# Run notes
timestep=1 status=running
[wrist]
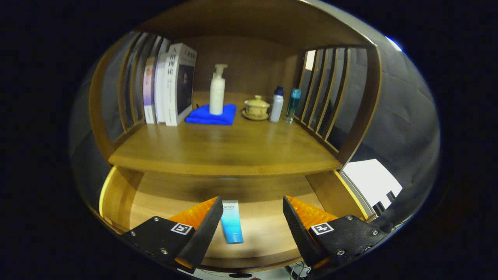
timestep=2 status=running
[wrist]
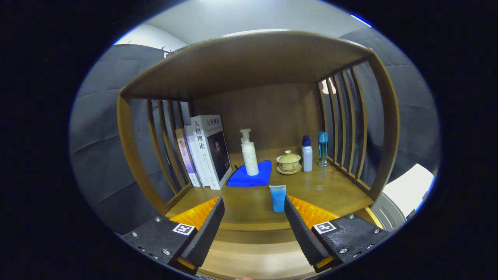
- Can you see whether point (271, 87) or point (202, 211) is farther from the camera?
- From the camera's viewpoint, the farther of point (271, 87) and point (202, 211) is point (271, 87).
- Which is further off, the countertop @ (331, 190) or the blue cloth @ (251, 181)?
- Of the countertop @ (331, 190) and the blue cloth @ (251, 181), the one with the larger depth is the blue cloth.
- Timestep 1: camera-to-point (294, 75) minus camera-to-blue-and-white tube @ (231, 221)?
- The extra depth of point (294, 75) over the blue-and-white tube @ (231, 221) is 219 mm.
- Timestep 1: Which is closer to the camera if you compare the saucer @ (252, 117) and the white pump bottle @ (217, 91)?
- Between the saucer @ (252, 117) and the white pump bottle @ (217, 91), the one closer to the camera is the white pump bottle.
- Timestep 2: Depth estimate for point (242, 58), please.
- The distance between the lens and point (242, 58) is 197 mm.
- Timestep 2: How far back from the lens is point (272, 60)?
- The z-distance from the camera to point (272, 60) is 219 mm.
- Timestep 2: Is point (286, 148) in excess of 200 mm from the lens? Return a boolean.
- true
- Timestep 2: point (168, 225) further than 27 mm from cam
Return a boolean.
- true
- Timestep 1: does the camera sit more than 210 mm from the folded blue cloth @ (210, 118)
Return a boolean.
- true
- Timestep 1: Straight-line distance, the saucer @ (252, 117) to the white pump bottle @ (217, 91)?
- The saucer @ (252, 117) and the white pump bottle @ (217, 91) sit about 141 mm from each other.
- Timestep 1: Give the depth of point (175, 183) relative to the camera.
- The estimated depth of point (175, 183) from the camera is 259 mm.
